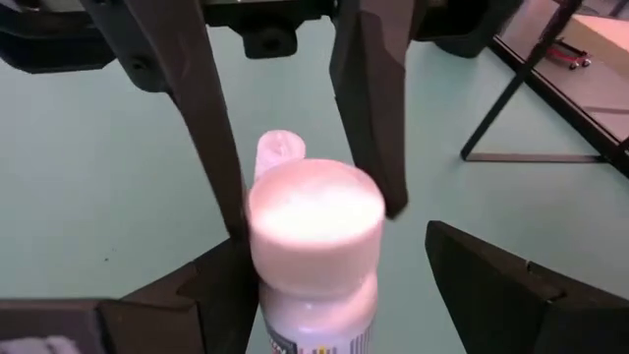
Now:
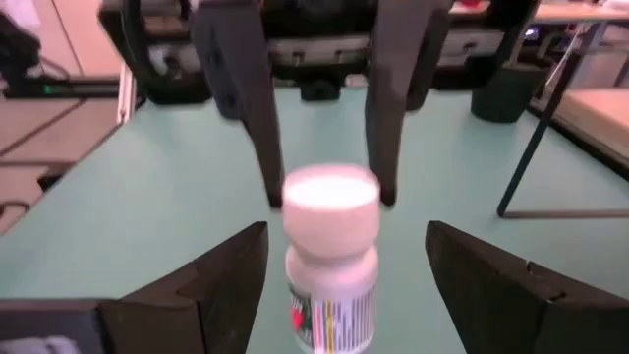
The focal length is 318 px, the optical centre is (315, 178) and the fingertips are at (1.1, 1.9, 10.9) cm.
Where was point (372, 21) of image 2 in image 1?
out of view
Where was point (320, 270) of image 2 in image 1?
[308, 310]
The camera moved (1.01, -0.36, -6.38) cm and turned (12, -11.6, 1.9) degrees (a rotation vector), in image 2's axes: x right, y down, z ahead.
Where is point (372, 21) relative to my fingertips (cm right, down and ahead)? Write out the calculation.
In image 1: out of view, so can't triangulate
Depth ≈ 13.9 cm
Right of the camera = (x − centre x) × depth ÷ focal length = (372 − 315) × 13.9 ÷ 318 = 2.5 cm
Down from the camera = (y − centre y) × depth ÷ focal length = (21 − 178) × 13.9 ÷ 318 = -6.9 cm
Offset = (right, down, depth) − fingertips = (2.5, -6.9, 13.9) − (1.1, 1.9, 10.9) = (1.4, -8.8, 3.0) cm
Would the fingertips close on that exact spot? no
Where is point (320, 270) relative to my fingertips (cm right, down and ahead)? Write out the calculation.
In image 1: (308, 310)
Lens distortion: small
Without the rotation = (308, 310) rotated by (-12, 11.6, -1.9) degrees = (383, 400)
Parallax in y = 400 − 270 = 130 px
Pixels from centre = 400 − 178 = 222 px
Depth = (focal length × move down − pixels from centre × move ahead) ÷ parallax = (318 × (-0.36) − 222 × (-6.38)) ÷ 130 = (-114.48 − (-1416.36)) ÷ 130 = 1301.88 ÷ 130 = 10.0 cm
Right of the camera = (x − centre x) × depth ÷ focal length = (320 − 315) × 10.0 ÷ 318 = 0.2 cm
Down from the camera = (y − centre y) × depth ÷ focal length = (270 − 178) × 10.0 ÷ 318 = 2.9 cm
Offset = (right, down, depth) − fingertips = (0.2, 2.9, 10.0) − (1.1, 1.9, 10.9) = (-0.9, 1.0, -0.9) cm
Would the fingertips close on that exact spot? yes
